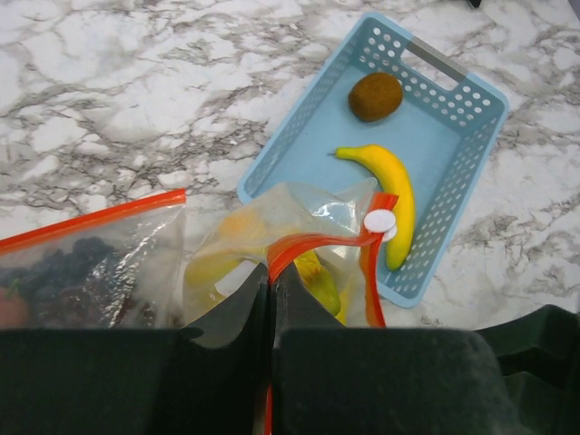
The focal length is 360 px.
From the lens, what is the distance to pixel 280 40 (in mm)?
495

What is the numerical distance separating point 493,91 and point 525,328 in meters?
0.37

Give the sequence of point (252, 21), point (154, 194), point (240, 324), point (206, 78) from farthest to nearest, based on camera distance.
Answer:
point (252, 21) > point (206, 78) > point (154, 194) > point (240, 324)

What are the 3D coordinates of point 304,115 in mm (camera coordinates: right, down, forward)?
(17, -119, 419)

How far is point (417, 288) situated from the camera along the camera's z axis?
343 millimetres

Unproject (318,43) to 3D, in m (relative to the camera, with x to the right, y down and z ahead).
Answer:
(0.040, -0.247, 0.504)

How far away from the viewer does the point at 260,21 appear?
0.50 m

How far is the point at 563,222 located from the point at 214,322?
0.57 meters

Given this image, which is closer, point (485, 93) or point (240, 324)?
point (240, 324)

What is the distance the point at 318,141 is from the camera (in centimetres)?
45.7

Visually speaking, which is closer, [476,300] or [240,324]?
[240,324]

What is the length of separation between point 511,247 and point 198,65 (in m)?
0.48

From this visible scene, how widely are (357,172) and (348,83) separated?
13.0 centimetres

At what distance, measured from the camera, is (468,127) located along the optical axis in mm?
473

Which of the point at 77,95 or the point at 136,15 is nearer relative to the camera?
the point at 77,95

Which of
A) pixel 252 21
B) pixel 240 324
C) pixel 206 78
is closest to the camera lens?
pixel 240 324

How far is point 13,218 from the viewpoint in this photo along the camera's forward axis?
37.5 centimetres

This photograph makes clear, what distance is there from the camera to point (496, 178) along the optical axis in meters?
0.49

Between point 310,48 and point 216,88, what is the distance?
0.489 feet

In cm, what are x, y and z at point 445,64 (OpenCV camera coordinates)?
(18.6, -18.3, 42.3)

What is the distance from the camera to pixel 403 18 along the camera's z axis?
545 millimetres

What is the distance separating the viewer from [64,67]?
43.2 centimetres

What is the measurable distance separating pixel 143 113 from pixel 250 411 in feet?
1.42
